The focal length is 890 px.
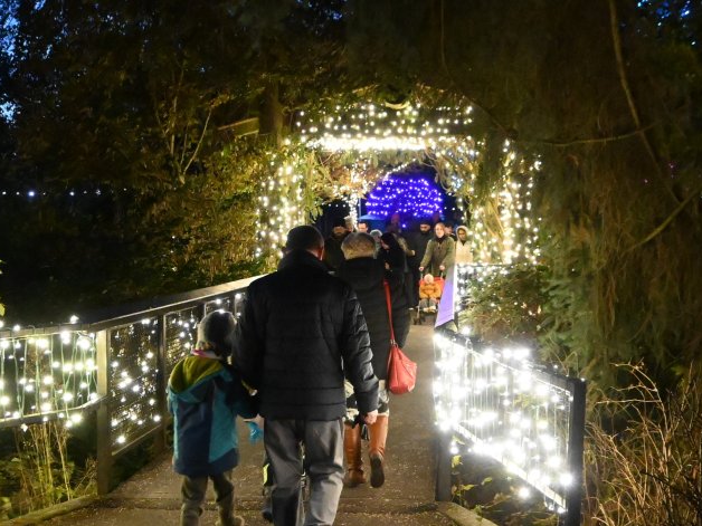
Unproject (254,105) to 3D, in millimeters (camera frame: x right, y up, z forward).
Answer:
(-1571, 2559, 14432)

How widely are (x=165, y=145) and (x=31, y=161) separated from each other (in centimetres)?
213

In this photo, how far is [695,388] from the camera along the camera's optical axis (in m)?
4.95

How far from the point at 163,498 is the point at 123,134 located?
8.17 m

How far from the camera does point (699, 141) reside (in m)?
4.91

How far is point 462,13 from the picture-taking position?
5.08 meters

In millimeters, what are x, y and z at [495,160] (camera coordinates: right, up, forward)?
(881, 631, 5594)

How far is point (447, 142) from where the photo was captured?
13589 millimetres

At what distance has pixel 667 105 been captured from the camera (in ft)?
16.3

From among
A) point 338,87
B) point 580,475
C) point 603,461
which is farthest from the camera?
point 338,87

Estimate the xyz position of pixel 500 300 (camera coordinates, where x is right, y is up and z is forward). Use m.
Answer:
(1.47, -0.38, 9.06)

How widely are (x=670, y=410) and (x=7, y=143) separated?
22033mm

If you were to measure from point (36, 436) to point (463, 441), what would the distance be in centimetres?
347

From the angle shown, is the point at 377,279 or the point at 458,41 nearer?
the point at 458,41

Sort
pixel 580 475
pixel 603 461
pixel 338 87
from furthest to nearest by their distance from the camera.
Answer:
pixel 338 87
pixel 603 461
pixel 580 475

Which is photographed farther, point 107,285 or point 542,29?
point 107,285

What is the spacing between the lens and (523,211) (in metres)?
6.84

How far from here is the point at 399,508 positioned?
580 centimetres

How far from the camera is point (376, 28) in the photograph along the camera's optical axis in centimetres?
490

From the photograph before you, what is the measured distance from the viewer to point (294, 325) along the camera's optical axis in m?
4.53

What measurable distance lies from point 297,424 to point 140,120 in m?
9.65

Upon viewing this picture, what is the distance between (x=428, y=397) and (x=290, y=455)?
4.67 meters

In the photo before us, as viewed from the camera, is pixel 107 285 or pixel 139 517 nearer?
pixel 139 517
